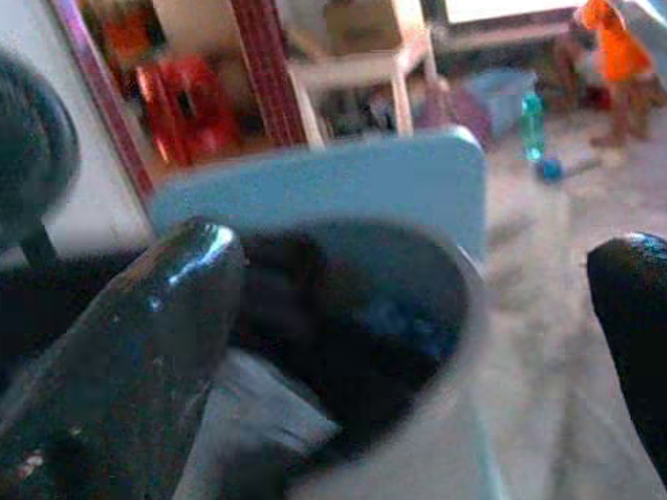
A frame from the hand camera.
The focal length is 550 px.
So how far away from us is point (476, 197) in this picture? 553 millimetres.
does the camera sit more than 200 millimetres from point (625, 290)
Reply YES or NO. NO.
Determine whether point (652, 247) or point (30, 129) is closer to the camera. Point (652, 247).
